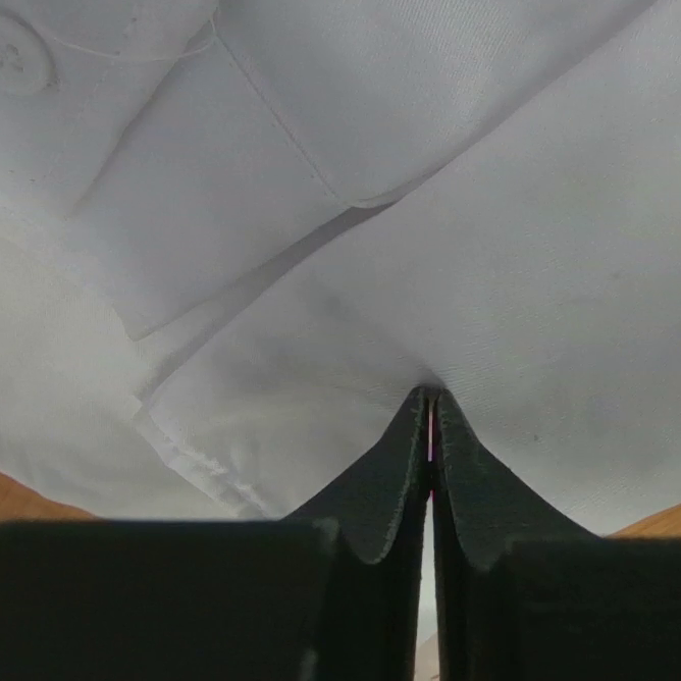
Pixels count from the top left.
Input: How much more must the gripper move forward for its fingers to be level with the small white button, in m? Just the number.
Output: 0.01
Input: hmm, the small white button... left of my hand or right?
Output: left
